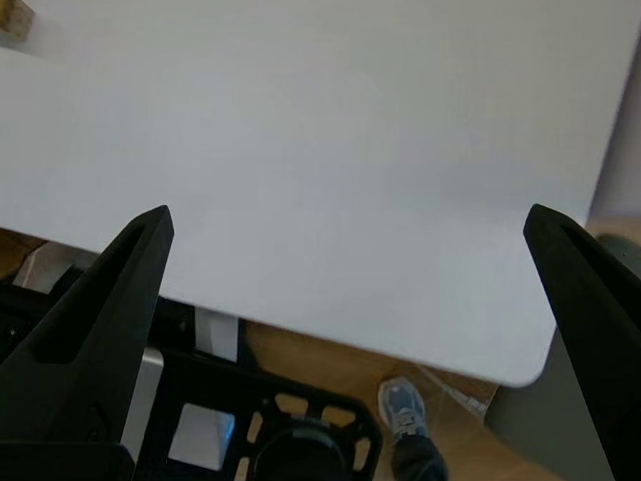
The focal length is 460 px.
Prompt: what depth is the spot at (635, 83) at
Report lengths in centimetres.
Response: ~47.9 centimetres

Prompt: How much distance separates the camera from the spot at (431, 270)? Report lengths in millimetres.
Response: ~481 millimetres

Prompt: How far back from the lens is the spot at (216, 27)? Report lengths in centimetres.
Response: ~46.1 centimetres

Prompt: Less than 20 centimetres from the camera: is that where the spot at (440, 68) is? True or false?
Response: false

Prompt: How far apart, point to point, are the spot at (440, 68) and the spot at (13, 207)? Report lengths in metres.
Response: ~0.452 metres

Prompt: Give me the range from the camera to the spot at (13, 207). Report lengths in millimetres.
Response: ~435 millimetres

